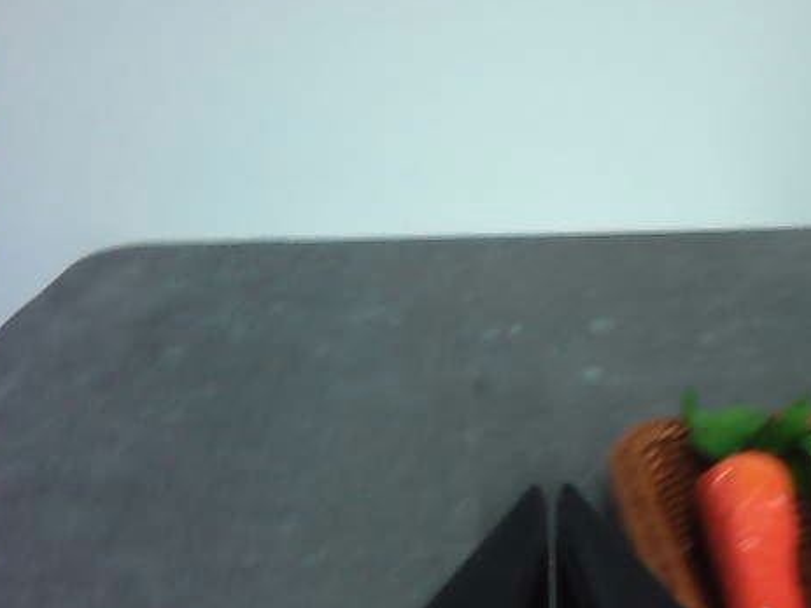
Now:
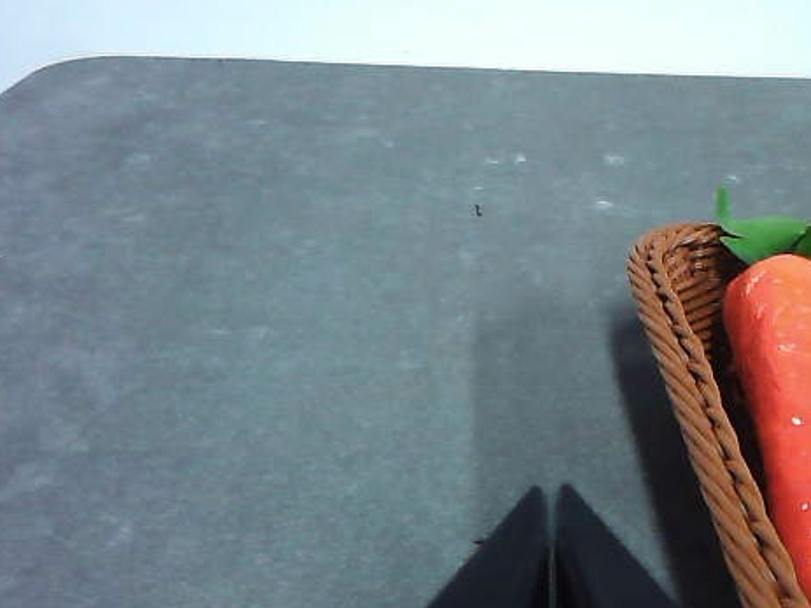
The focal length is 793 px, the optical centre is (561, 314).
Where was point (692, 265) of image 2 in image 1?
[667, 458]
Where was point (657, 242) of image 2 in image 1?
[635, 441]
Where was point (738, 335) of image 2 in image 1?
[707, 526]
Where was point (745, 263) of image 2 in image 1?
[712, 457]
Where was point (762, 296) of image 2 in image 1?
[728, 494]
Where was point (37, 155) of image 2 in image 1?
[81, 353]
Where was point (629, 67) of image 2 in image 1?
[612, 227]
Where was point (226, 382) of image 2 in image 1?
[262, 581]
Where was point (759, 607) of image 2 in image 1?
out of view
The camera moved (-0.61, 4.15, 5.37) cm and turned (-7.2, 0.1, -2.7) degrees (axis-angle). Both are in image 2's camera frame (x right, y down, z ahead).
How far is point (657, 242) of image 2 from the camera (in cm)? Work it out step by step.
Same point in image 1: (635, 441)
Lens distortion: small
With the camera's turn undone = (635, 441) rotated by (7.2, -0.1, 2.7) degrees = (629, 344)
Parallax in y = 344 - 242 = 102 px
Pixels from centre = 344 - 314 = 30 px
Depth = (focal length * move down - pixels from centre * move ahead) / parallax = (793 * 4.15 - 30 * 5.37) / 102 = (3290.95 - 161.1) / 102 = 3129.85 / 102 = 30.7 cm
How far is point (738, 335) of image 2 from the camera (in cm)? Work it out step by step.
Same point in image 1: (707, 526)
Lens distortion: small
With the camera's turn undone = (707, 526) rotated by (7.2, -0.1, 2.7) degrees = (694, 429)
Parallax in y = 429 - 335 = 94 px
Pixels from centre = 429 - 314 = 115 px
Depth = (focal length * move down - pixels from centre * move ahead) / parallax = (793 * 4.15 - 115 * 5.37) / 94 = (3290.95 - 617.55) / 94 = 2673.4 / 94 = 28.4 cm
